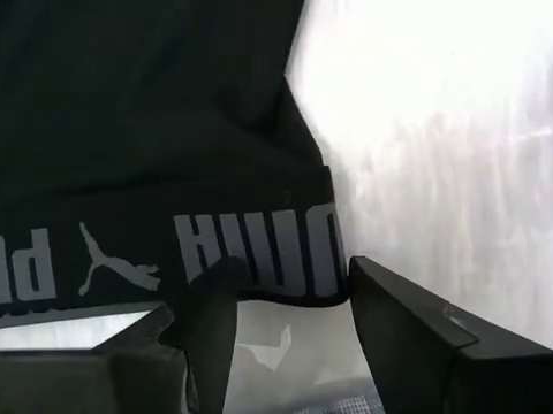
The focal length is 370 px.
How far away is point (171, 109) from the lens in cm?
12.8

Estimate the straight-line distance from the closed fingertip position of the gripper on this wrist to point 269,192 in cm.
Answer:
2.8

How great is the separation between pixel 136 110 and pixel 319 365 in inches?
4.18

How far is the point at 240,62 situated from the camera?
12.8 cm

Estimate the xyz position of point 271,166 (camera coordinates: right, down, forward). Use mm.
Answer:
(-2, -13, 122)

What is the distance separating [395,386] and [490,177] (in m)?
0.07

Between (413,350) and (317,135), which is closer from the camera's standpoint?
(413,350)

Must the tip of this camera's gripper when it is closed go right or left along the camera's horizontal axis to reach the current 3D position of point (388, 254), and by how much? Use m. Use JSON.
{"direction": "right", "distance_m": 0.032}

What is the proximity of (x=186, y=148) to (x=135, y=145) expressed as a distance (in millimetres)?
18

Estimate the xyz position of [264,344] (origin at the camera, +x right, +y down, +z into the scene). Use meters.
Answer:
(-0.004, 0.045, 0.122)

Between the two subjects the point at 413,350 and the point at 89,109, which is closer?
the point at 413,350

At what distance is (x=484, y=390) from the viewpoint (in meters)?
0.05

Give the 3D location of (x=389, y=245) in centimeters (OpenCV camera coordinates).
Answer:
(3.7, 1.3, 12.3)

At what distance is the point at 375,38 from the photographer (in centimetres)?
12.4

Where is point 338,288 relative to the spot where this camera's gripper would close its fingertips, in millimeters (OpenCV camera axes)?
(15, 5, 8)

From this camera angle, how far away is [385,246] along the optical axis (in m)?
0.12

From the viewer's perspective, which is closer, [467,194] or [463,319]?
[463,319]

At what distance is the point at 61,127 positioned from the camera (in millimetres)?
131

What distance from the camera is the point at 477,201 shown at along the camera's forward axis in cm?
11.8

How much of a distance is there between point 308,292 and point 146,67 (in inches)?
3.75

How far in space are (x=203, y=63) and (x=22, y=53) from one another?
0.230 ft

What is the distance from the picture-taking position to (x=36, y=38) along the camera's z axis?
13.4 centimetres

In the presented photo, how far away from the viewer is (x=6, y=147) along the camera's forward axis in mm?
132

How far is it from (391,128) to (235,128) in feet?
0.17

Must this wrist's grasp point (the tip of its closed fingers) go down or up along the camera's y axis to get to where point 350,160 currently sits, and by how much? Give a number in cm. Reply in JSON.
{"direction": "up", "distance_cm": 3.6}
